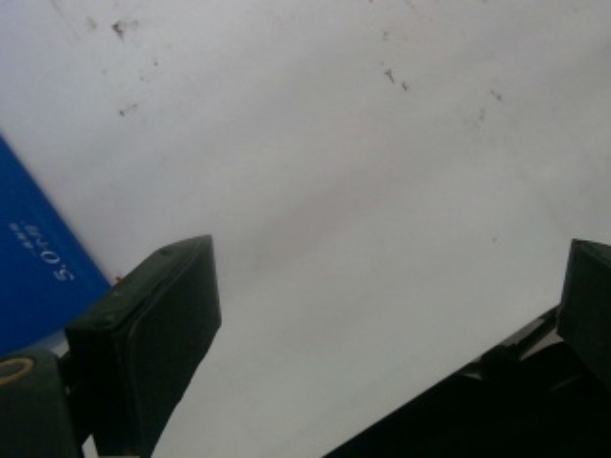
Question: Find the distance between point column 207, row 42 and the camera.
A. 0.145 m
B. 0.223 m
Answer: B. 0.223 m

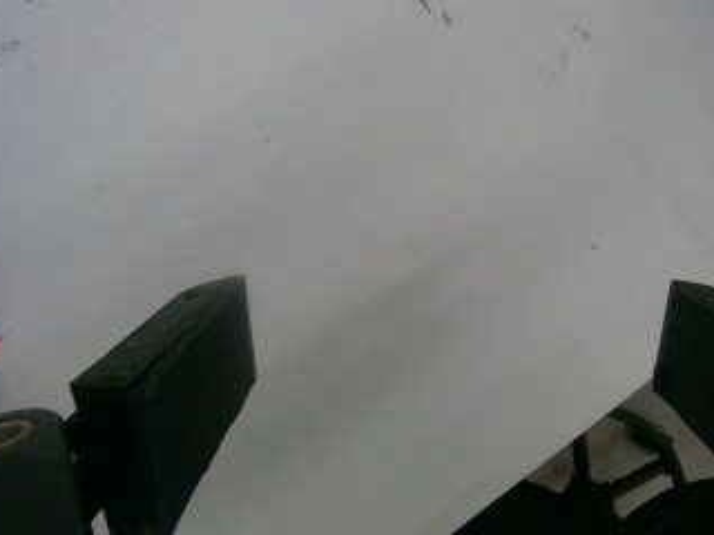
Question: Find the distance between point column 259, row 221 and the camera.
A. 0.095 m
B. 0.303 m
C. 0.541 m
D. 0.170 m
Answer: D. 0.170 m

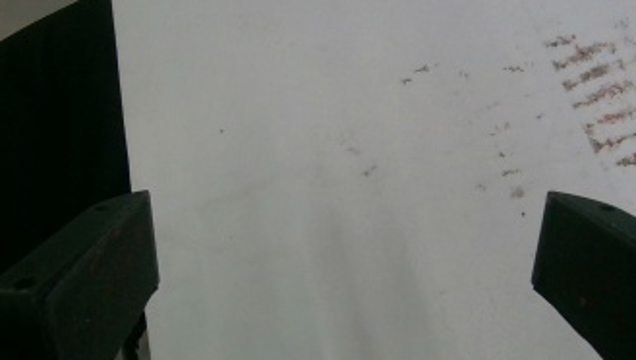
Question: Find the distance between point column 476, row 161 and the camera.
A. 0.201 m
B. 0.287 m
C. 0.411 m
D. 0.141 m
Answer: A. 0.201 m

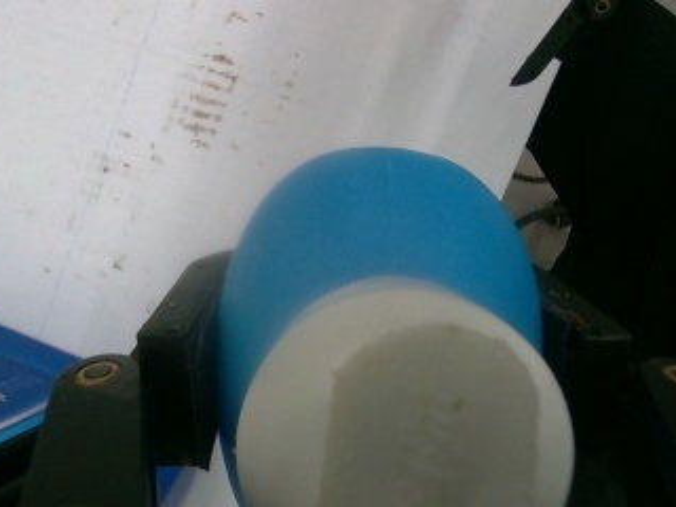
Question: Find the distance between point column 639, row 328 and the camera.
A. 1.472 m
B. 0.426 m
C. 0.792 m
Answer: B. 0.426 m

